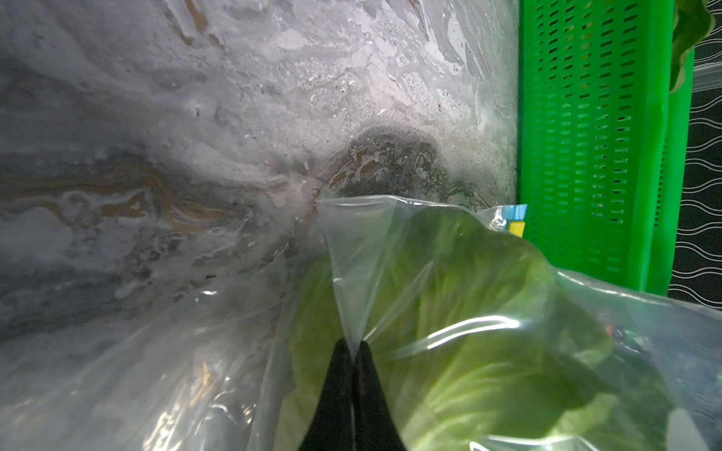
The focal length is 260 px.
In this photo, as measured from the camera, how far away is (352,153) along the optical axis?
0.14 m

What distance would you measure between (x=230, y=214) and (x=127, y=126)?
4.5 centimetres

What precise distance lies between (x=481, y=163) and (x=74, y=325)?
262 millimetres

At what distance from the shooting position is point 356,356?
0.09m

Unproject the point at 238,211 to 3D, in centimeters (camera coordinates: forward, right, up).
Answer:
(11.2, -5.4, 0.6)

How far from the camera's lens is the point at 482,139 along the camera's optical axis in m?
0.22

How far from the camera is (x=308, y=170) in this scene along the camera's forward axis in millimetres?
129

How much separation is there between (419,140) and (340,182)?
71 mm

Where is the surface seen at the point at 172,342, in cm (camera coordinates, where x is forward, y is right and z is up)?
(10.2, -7.5, -4.3)

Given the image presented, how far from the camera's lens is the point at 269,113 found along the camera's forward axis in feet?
0.38

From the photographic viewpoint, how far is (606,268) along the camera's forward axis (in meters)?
0.23

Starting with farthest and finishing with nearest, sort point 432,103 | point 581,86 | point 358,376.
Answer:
point 581,86
point 432,103
point 358,376

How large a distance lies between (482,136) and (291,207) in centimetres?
18.3

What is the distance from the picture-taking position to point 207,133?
0.10 meters

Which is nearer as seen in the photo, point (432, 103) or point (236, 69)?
point (236, 69)

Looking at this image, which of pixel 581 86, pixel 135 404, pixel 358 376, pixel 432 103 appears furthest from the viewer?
pixel 581 86

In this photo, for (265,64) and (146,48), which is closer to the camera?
(146,48)

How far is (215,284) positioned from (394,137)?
0.12m

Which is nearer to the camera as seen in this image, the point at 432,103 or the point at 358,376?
the point at 358,376

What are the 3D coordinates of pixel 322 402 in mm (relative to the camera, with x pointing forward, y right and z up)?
(69, -10, -43)

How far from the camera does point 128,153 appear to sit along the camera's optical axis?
0.09 m

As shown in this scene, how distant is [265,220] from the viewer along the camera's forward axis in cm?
11.9

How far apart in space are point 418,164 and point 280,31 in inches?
4.35
